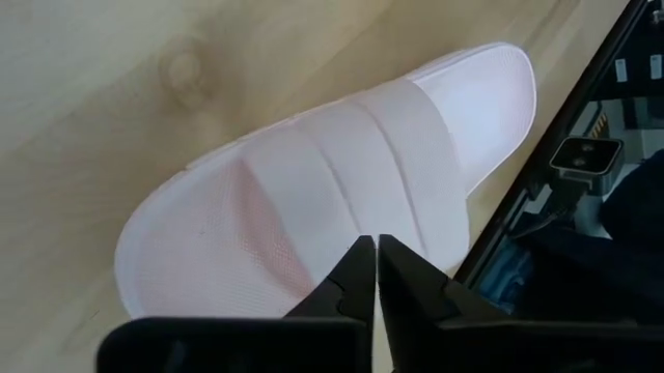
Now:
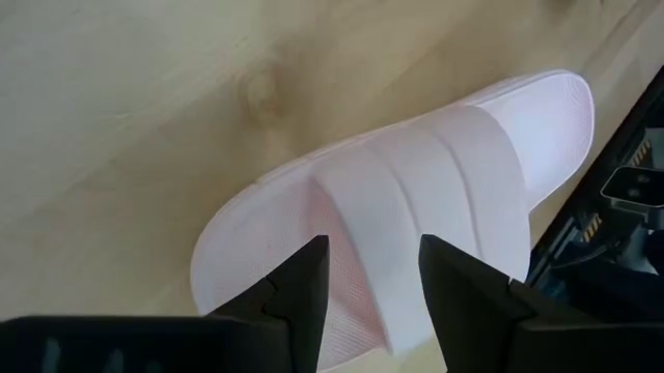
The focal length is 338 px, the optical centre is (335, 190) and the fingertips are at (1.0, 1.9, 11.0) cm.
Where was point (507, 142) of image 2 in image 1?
[441, 121]
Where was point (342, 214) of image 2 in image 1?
[271, 200]
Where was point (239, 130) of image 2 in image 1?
[163, 113]
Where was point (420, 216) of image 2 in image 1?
[353, 198]
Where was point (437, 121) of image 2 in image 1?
[368, 99]
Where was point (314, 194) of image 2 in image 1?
[246, 177]
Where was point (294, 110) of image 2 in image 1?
[223, 90]
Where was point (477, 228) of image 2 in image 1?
[416, 212]
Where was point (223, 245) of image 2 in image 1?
[151, 236]
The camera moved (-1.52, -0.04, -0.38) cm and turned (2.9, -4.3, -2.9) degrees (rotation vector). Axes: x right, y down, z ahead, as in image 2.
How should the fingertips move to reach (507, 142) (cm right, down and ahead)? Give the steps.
Same point in image 1: (441, 121)
Lens distortion: small
Without the rotation = (441, 121) rotated by (-2.9, 4.3, 2.9) degrees = (472, 143)
Shift in x = 472 − 507 = -35 px
Pixels from centre = 472 − 335 = 137 px
Depth = (focal length × move right − pixels from centre × move ahead) / shift = (338 × (-1.52) − 137 × (-0.38)) / (-35) = (-513.76 − (-52.06)) / (-35) = -461.7 / (-35) = 13.2 cm
Right of the camera = (x − centre x) × depth / focal length = (507 − 335) × 13.2 / 338 = 6.7 cm
Down from the camera = (y − centre y) × depth / focal length = (142 − 190) × 13.2 / 338 = -1.9 cm
Offset = (right, down, depth) − fingertips = (6.7, -1.9, 13.2) − (1.0, 1.9, 11.0) = (5.7, -3.8, 2.2) cm
Is that point where the fingertips would close? no
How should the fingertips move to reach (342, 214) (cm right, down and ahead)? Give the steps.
Same point in image 1: (271, 200)
Lens distortion: small
Without the rotation = (271, 200) rotated by (-2.9, 4.3, 2.9) degrees = (296, 214)
Shift in x = 296 − 342 = -46 px
Pixels from centre = 296 − 335 = -39 px
Depth = (focal length × move right − pixels from centre × move ahead) / shift = (338 × (-1.52) − (-39) × (-0.38)) / (-46) = (-513.76 − 14.82) / (-46) = -528.58 / (-46) = 11.5 cm
Right of the camera = (x − centre x) × depth / focal length = (342 − 335) × 11.5 / 338 = 0.2 cm
Down from the camera = (y − centre y) × depth / focal length = (214 − 190) × 11.5 / 338 = 0.8 cm
Offset = (right, down, depth) − fingertips = (0.2, 0.8, 11.5) − (1.0, 1.9, 11.0) = (-0.8, -1.1, 0.5) cm
Is that point where the fingertips would close? maybe
